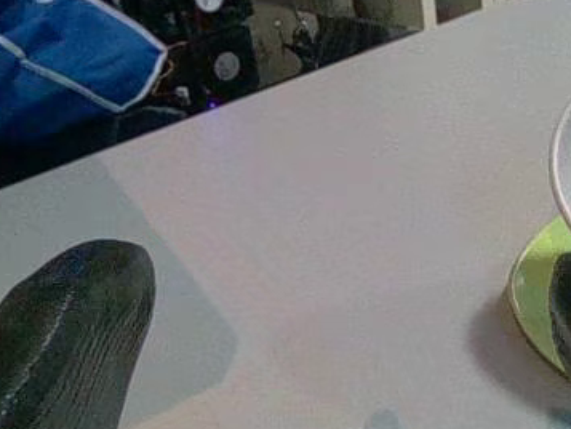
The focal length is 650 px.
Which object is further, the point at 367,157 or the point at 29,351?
the point at 367,157

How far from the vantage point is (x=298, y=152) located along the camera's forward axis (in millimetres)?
543

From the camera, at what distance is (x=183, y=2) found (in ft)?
3.187

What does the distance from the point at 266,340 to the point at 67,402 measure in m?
0.280

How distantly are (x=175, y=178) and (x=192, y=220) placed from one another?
8.4 cm

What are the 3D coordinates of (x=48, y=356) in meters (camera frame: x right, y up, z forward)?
(-0.024, -0.015, 0.068)

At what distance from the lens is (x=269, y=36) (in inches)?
40.35

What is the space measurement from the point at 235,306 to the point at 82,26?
0.507 meters

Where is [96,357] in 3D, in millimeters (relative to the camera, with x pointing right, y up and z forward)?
(-22, -17, 78)

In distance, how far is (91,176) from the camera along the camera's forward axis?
0.600m

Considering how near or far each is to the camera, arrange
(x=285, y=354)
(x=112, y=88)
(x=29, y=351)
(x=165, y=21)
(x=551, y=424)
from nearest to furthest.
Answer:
(x=29, y=351) → (x=551, y=424) → (x=285, y=354) → (x=112, y=88) → (x=165, y=21)

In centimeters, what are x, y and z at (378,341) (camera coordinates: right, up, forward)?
(4.7, -6.3, 32.6)

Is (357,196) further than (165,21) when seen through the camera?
No

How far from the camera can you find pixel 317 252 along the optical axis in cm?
40.8

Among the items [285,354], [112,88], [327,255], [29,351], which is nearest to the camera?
[29,351]

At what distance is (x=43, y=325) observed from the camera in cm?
7.2

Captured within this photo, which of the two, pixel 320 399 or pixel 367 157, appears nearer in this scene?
pixel 320 399

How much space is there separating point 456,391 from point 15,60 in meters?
0.600

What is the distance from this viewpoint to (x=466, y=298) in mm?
338

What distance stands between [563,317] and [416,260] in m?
0.286

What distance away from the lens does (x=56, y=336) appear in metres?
0.071

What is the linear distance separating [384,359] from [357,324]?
0.031 metres

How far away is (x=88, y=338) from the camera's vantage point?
76 mm
